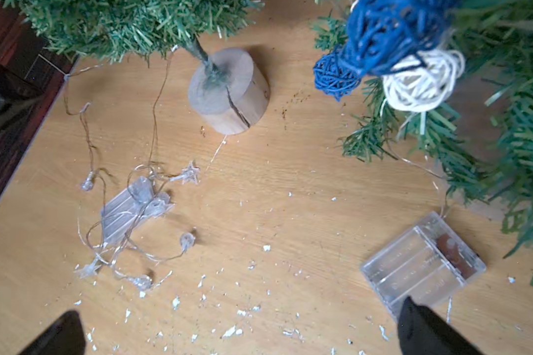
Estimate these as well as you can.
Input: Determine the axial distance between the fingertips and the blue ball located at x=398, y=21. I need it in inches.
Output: ~0.9 in
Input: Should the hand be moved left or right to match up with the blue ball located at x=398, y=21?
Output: right
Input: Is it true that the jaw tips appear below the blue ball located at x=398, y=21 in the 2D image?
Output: yes
